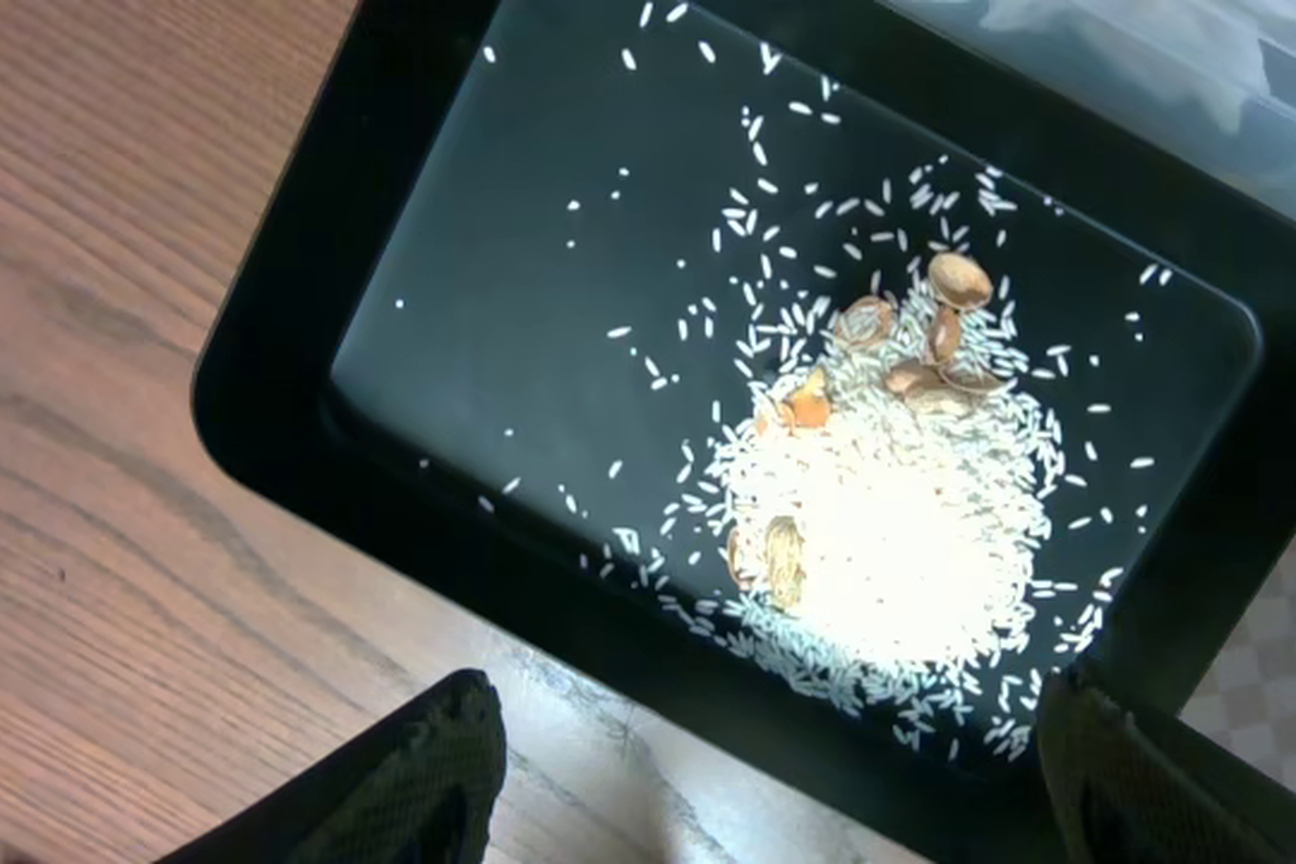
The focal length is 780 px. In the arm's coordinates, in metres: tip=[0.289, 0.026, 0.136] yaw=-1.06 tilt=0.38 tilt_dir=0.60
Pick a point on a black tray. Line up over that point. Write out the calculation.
Black tray: pixel (382, 368)
Where the gripper would land: (777, 509)
Offset right in the picture ≈ -0.126 m
Offset up in the picture ≈ 0.041 m
Picture right, in the arm's axes = (cos(yaw), sin(yaw)) = (cos(-1.06), sin(-1.06)) = (0.489, -0.872)
Picture up, in the arm's axes = (-sin(yaw), cos(yaw)) = (0.872, 0.489)
Move = offset right × picture right + offset up × picture up = -0.126 × (0.489, -0.872) + 0.041 × (0.872, 0.489) = (-0.026, 0.130) m
Target = tip + move = (0.289, 0.026) + (-0.026, 0.130) = (0.263, 0.156) m
Length of the move = √((-0.026)² + 0.130²) = 0.133 m
Already lined up (within 0.02 m)? 0.133 ≥ 0.02, so no
